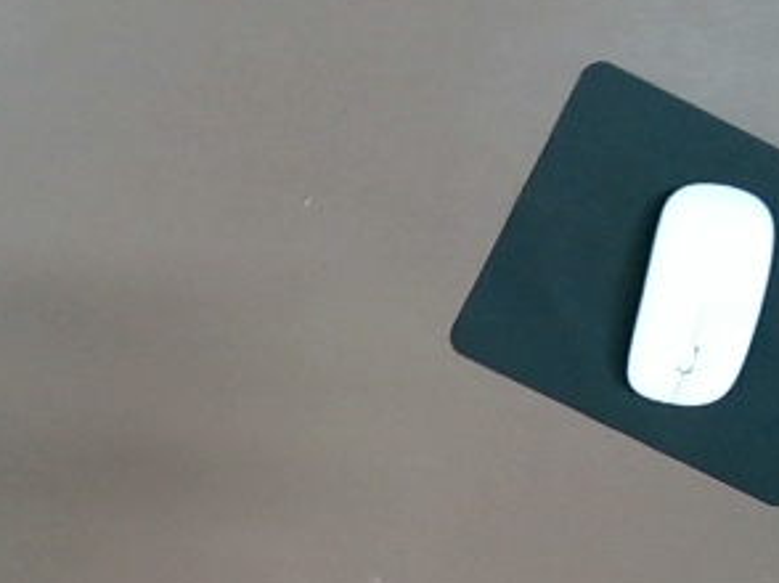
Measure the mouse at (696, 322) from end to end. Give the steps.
Actual size: about 11.2 cm
Endpoints: (678, 404), (727, 187)
Apparent size = sqrt((727 - 678)^2 + (404 - 187)^2) = 222 px
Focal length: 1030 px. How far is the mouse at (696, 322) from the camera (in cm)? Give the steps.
Distance from the camera = focal length * actual size / apparent size = 1030 * 11.2 / 222 = 52.0 cm
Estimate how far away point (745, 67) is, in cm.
50.4
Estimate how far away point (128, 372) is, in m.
0.564
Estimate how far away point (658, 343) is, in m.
0.525
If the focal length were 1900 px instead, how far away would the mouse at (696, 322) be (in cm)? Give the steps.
Distance from the camera = focal length * actual size / apparent size = 1900 * 11.2 / 222 = 95.9 cm
